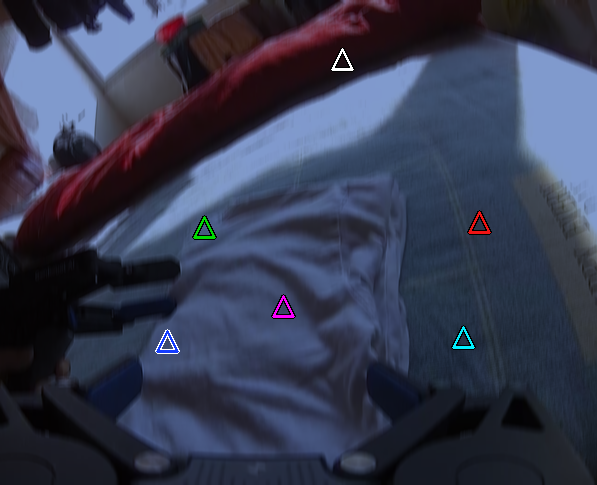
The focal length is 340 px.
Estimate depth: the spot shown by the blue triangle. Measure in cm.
About 28 centimetres

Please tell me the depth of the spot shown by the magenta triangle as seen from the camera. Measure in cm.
About 24 centimetres

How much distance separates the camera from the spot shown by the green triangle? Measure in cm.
About 39 centimetres

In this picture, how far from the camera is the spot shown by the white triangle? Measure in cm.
About 71 centimetres

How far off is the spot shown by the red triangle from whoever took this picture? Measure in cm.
About 23 centimetres

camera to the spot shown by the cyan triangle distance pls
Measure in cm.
About 18 centimetres

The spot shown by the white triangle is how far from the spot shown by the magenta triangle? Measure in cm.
About 67 centimetres

